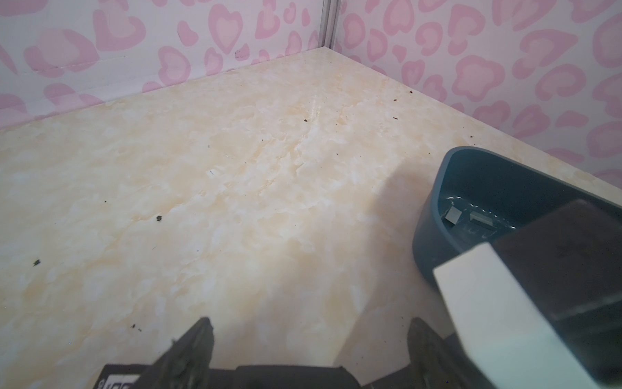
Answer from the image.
What distance is there between the spot at (151, 259) and the spot at (351, 353), in cm?
18.4 cm.
What distance is there between the spot at (129, 18) and the spot at (383, 279), in cm?
47.7 cm.
What distance is there between the spot at (423, 175) and the spot at (537, 320), in cm?
30.1 cm.
Report the depth value at the spot at (537, 320). In cm, please.
5.1 cm.
Range to the spot at (351, 353), in cm?
17.6 cm.
Is the spot at (151, 259) at a shallower depth than the spot at (423, 175)? (Y/N)
Y.
Which one is closer up, the spot at (129, 18) or the spot at (193, 63)?
The spot at (129, 18).
Given 40 cm, is the spot at (383, 279) nearer the camera than that? (Y/N)
Y.
